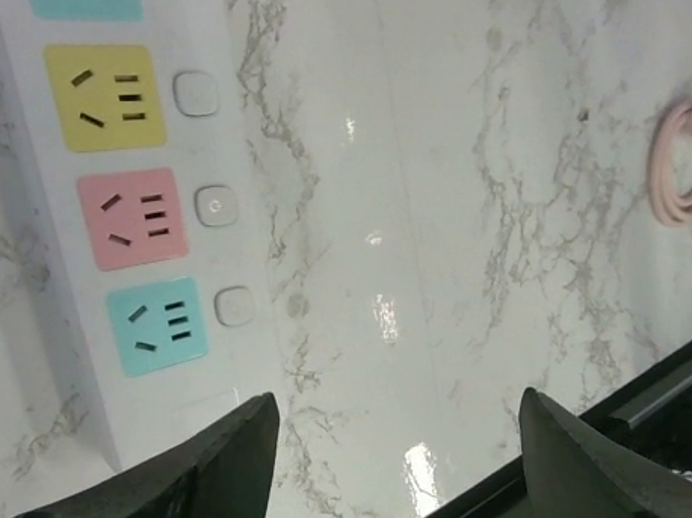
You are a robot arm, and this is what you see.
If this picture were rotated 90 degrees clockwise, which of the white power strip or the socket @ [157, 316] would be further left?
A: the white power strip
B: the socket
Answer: B
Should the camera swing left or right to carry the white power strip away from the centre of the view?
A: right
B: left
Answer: A
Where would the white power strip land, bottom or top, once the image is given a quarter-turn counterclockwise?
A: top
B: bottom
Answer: B
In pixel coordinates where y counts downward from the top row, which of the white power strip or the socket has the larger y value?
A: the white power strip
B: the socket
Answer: B
